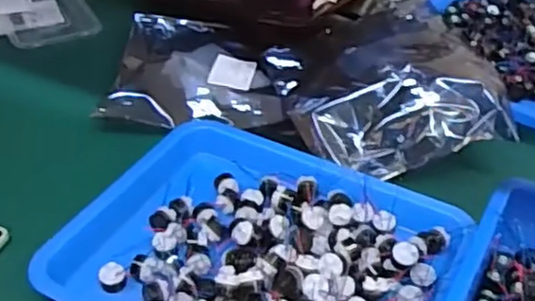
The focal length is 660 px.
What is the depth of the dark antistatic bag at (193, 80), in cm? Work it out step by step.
Edge pixels: (102, 100), (293, 132)
True size ≈ 23.0 cm
Size in the image = sqrt((293 - 102)^2 + (132 - 100)^2) = 194 px
Distance from the camera = focal length * true size / size in the image = 660 * 23.0 / 194 = 78.2 cm
